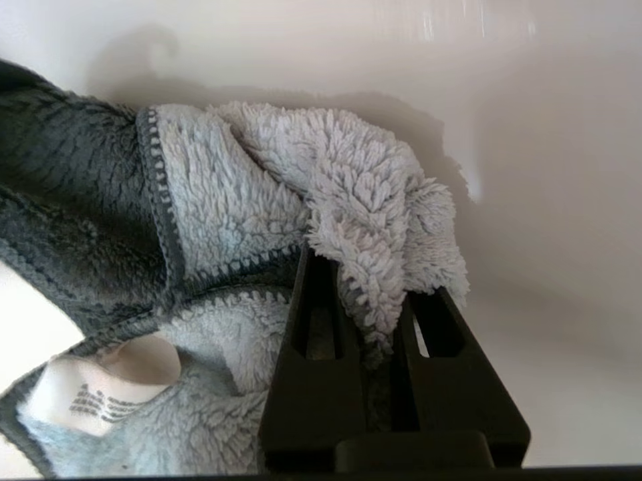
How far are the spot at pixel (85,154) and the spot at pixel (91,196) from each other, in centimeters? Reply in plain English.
In the real scene, the spot at pixel (85,154) and the spot at pixel (91,196) are separated by 1.2 cm, point to point.
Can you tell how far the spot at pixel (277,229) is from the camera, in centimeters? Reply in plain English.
The camera depth at the spot at pixel (277,229) is 11.4 cm.
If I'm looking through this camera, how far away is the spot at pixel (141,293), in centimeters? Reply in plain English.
Seen from the camera, the spot at pixel (141,293) lies at a depth of 12.3 cm.
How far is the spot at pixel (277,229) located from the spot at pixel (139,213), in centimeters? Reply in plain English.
The segment joining the spot at pixel (277,229) and the spot at pixel (139,213) has a length of 4.0 cm.
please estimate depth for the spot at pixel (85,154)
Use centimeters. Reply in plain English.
The spot at pixel (85,154) lies at roughly 11.8 cm from the camera.
